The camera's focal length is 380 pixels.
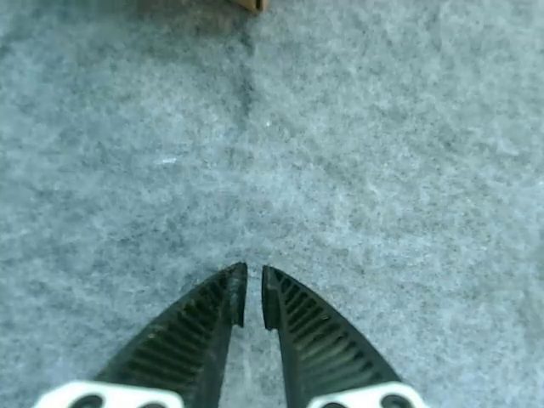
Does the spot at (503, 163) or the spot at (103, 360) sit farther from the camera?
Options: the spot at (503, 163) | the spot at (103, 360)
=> the spot at (503, 163)
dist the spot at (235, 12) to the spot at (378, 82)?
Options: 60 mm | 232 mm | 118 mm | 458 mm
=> 60 mm
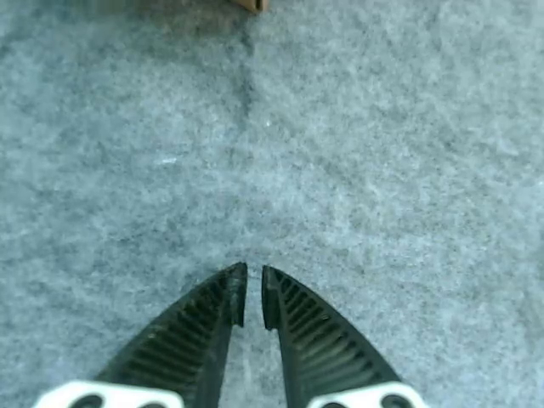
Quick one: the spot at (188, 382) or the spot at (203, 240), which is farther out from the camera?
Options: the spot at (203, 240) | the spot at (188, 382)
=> the spot at (203, 240)
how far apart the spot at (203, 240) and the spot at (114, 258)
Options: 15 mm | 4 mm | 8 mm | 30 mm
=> 30 mm
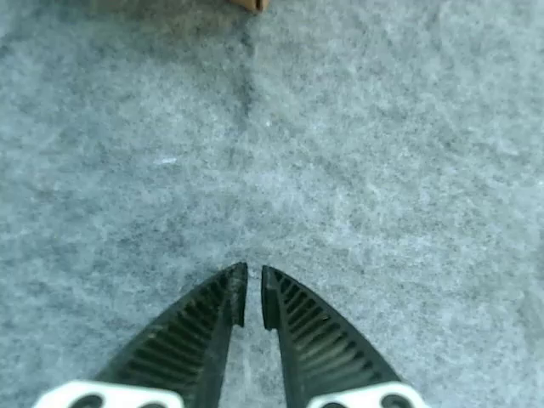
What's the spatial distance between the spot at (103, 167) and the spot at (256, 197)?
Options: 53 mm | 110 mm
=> 53 mm
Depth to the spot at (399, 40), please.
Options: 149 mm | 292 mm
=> 149 mm
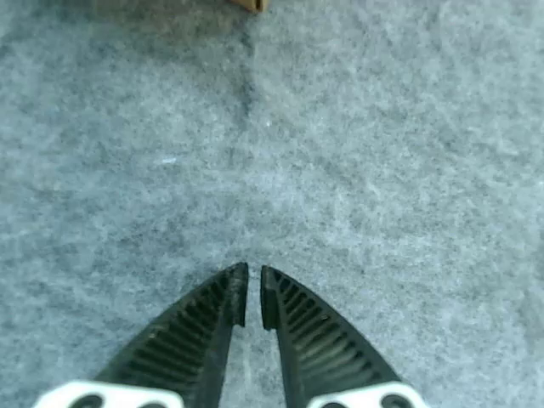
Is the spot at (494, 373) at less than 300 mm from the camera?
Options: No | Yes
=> Yes
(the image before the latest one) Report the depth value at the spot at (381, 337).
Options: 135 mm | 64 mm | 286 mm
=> 135 mm
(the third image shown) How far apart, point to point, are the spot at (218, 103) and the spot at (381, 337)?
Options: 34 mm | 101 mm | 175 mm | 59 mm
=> 101 mm
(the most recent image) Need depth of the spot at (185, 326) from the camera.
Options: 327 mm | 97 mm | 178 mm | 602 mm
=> 97 mm
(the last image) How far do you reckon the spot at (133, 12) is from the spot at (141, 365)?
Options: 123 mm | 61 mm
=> 123 mm
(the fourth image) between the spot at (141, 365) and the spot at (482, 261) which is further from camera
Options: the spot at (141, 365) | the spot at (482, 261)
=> the spot at (482, 261)
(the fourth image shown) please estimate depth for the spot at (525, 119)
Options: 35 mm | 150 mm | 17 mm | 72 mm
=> 150 mm
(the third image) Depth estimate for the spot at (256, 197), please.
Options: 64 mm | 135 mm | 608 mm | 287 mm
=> 135 mm
